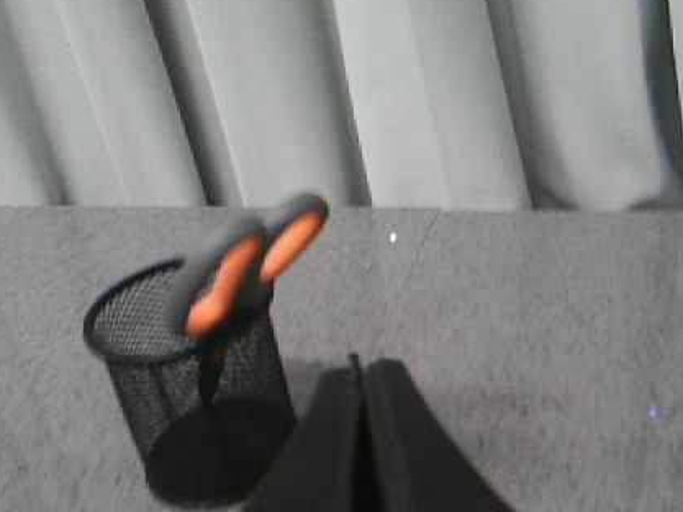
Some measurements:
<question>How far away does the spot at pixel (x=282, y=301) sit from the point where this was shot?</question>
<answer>54.8 centimeters.</answer>
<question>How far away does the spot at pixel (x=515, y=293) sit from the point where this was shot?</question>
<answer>50.9 centimeters.</answer>
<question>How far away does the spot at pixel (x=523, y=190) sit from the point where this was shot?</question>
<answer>62.0 centimeters.</answer>
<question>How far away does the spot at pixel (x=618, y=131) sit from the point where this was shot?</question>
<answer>58.7 centimeters.</answer>
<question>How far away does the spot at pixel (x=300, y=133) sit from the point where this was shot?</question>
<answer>65.3 centimeters.</answer>
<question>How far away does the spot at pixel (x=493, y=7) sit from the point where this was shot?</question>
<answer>56.5 centimeters.</answer>
